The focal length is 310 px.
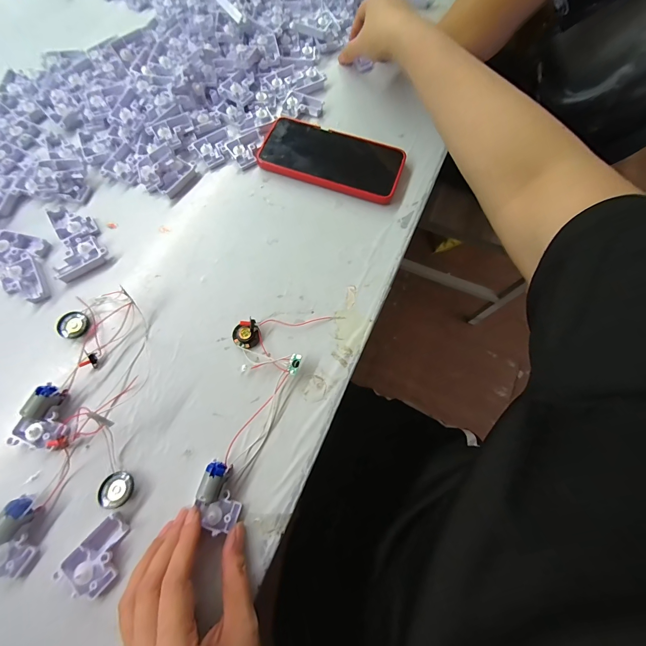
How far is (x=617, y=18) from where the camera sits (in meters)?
0.415

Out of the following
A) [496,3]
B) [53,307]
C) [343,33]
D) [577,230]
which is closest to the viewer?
[577,230]

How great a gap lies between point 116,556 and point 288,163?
1.324 feet

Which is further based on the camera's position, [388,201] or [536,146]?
[388,201]

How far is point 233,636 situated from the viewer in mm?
200

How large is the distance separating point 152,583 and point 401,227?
370 millimetres

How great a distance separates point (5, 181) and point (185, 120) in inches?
8.17

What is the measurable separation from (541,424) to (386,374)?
850 mm

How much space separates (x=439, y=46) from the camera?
0.311 metres

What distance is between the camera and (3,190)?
34.1cm

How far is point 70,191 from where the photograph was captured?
0.340 m

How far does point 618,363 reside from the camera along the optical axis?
17.6 cm

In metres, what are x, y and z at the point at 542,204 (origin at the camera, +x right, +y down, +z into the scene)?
(0.171, -0.092, 0.242)

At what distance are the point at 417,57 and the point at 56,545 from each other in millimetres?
547

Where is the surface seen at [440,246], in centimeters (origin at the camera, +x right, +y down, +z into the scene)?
(44.3, -29.0, 118.0)

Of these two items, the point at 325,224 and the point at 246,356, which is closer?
the point at 246,356

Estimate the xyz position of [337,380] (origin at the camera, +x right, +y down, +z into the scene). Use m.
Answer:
(0.013, 0.054, 0.290)

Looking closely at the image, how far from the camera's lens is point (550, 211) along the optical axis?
0.237 m

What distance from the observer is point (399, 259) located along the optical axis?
33.5 cm

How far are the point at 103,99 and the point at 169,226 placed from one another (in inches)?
7.45

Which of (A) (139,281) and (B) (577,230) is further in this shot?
(A) (139,281)

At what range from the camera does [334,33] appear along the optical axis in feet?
1.434

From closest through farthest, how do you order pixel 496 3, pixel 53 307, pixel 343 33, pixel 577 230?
1. pixel 577 230
2. pixel 53 307
3. pixel 496 3
4. pixel 343 33
